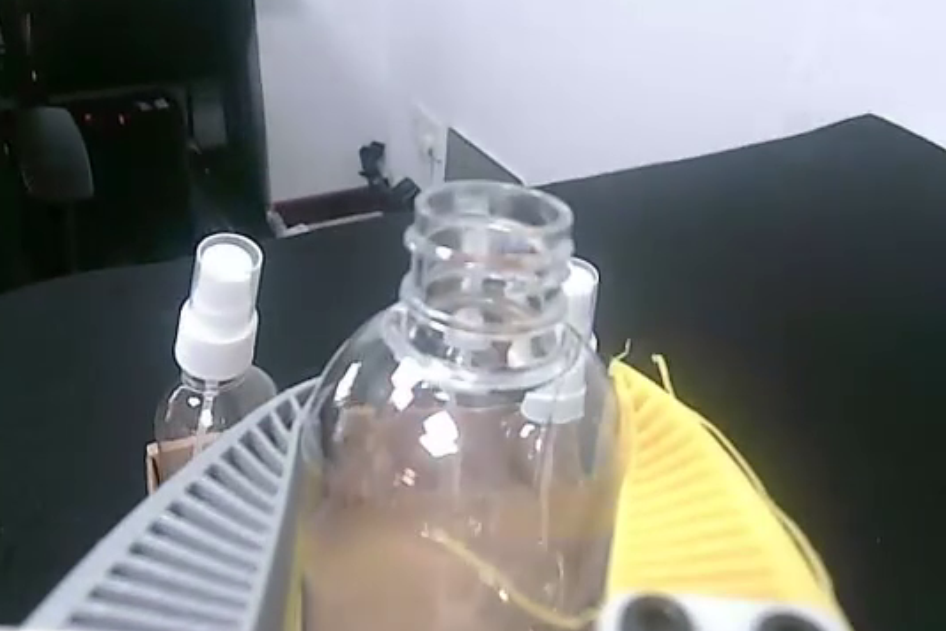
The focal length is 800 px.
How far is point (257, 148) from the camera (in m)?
1.998
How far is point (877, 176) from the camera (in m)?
0.673
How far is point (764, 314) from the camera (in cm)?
49.1
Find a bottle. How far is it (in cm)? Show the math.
Pixel: (454, 550)
Opposite edges: (303, 430), (619, 430)
Apparent size = 619 - 303 = 316 px
Physical size ≈ 4.0 cm
Distance from the camera = focal length * physical size / apparent size = 800 * 4.0 / 316 = 10.1 cm
